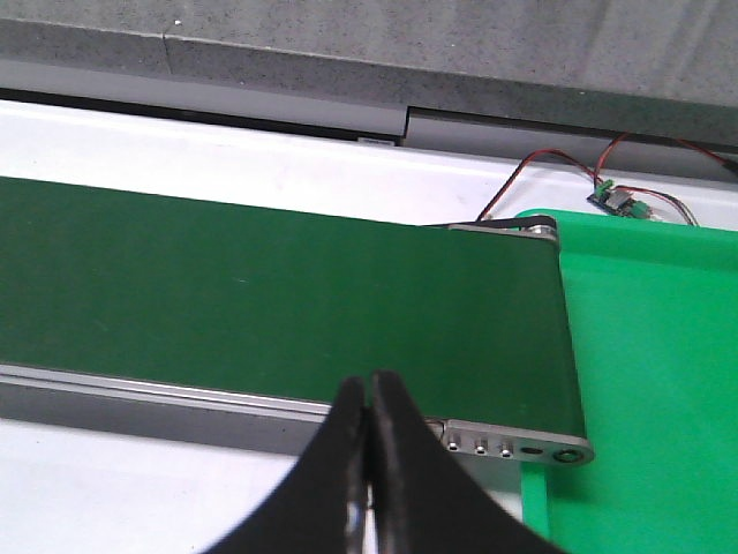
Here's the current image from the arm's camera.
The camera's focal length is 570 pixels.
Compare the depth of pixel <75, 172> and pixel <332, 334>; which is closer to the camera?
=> pixel <332, 334>
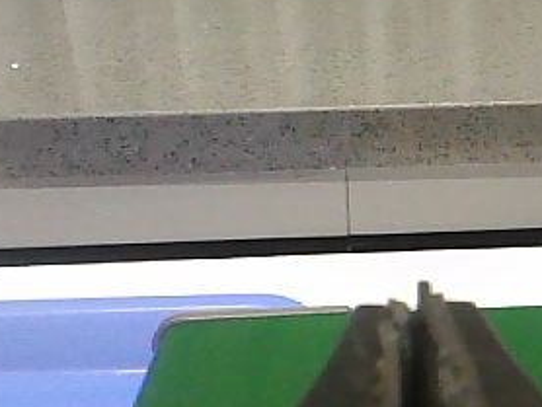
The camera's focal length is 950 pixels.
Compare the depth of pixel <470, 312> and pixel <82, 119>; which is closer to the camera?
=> pixel <470, 312>
